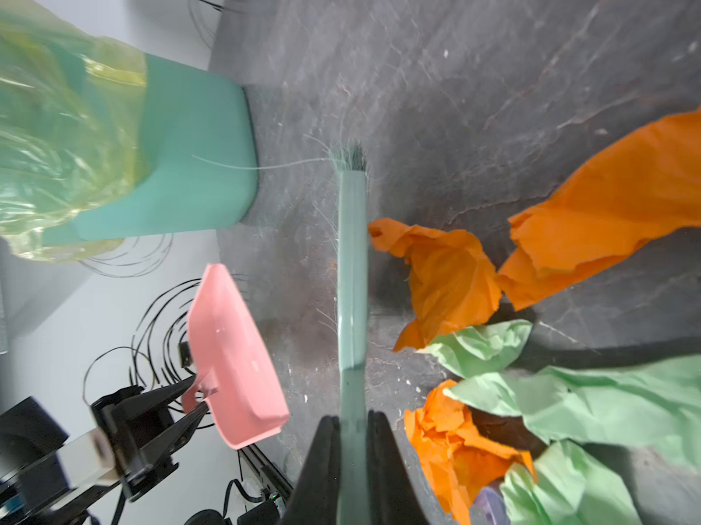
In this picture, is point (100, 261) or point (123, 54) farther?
point (100, 261)

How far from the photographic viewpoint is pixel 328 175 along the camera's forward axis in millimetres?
266

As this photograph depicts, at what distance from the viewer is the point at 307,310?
0.328 meters

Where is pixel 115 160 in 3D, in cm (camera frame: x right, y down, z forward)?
(-24.0, -9.7, 30.0)

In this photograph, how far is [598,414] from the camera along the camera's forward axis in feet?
0.369

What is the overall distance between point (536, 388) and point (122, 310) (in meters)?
0.753

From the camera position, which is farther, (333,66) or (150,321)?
(150,321)

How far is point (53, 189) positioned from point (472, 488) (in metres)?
0.414

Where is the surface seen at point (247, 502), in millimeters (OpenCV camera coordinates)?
(-194, 424, 554)

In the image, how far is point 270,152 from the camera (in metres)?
0.369

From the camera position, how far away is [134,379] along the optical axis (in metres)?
0.621

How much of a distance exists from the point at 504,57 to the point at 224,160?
1.110ft

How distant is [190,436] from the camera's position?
32.4 centimetres

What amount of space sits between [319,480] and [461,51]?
0.183 metres

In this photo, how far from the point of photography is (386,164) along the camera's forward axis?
20.4 centimetres

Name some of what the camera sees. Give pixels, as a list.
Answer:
- green brush [352,272]

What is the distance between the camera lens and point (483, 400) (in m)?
0.142

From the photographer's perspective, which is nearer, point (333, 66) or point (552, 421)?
point (552, 421)
